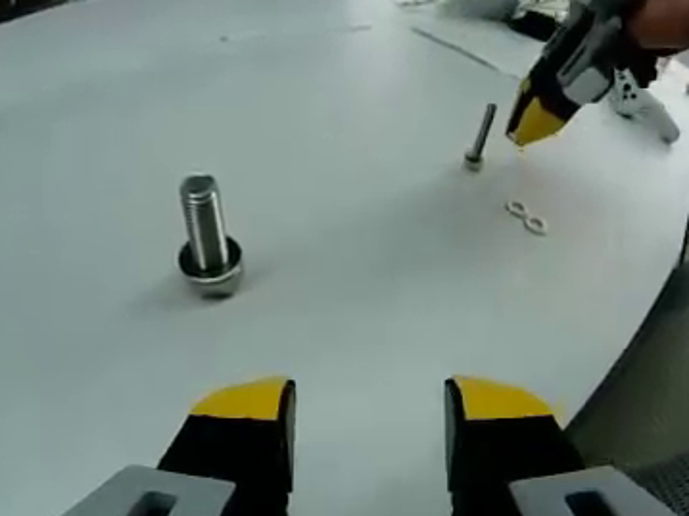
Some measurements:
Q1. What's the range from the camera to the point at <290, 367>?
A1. About 19.9 cm.

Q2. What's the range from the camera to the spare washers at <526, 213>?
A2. About 30.1 cm.

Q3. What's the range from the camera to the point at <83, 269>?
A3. About 22.0 cm.

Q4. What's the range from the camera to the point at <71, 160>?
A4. About 28.8 cm.

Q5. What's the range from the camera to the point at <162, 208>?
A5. About 26.5 cm.

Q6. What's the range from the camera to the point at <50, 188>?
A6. About 26.2 cm.

